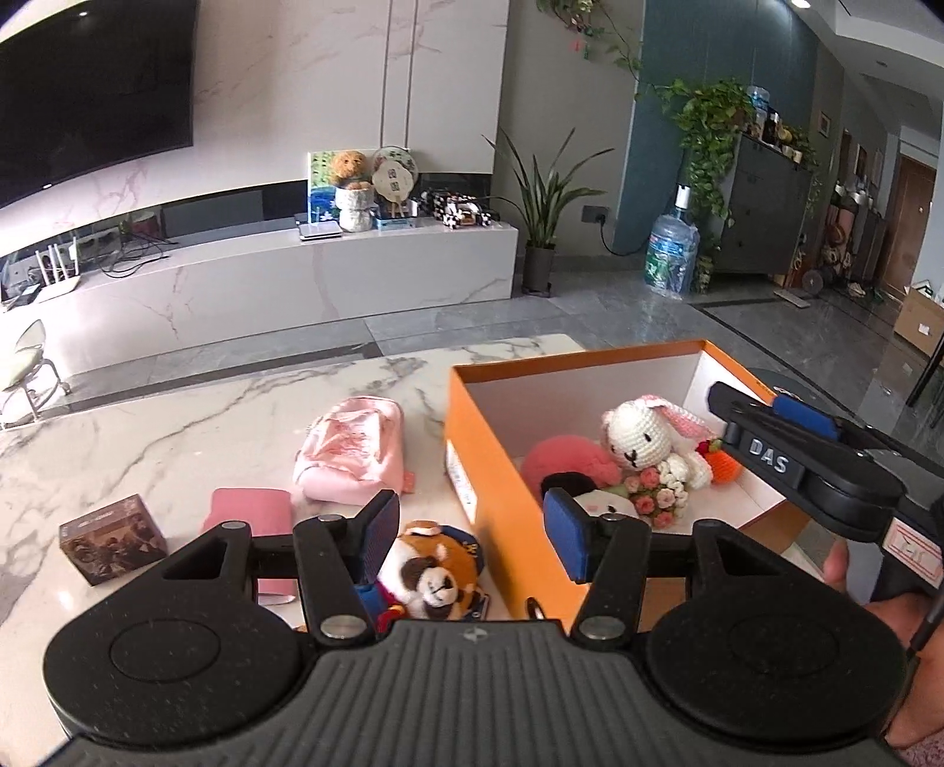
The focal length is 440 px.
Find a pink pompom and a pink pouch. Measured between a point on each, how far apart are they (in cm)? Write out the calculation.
Pink pompom: pixel (561, 457), depth ~ 35.1 cm
Pink pouch: pixel (353, 448), depth ~ 38.4 cm
Offset in the image plane ~ 17.9 cm
Depth offset = 38.4 - 35.1 = 3.3 cm
Total distance = sqrt(offset in the image plane**2 + depth offset**2) = sqrt(17.9**2 + 3.3**2) = 18.2 cm
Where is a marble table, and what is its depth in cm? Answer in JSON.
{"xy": [176, 425], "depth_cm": 42.5}
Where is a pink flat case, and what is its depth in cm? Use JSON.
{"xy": [251, 513], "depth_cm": 31.9}
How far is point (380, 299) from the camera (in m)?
1.588
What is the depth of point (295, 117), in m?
1.289
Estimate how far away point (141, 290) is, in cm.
114.8
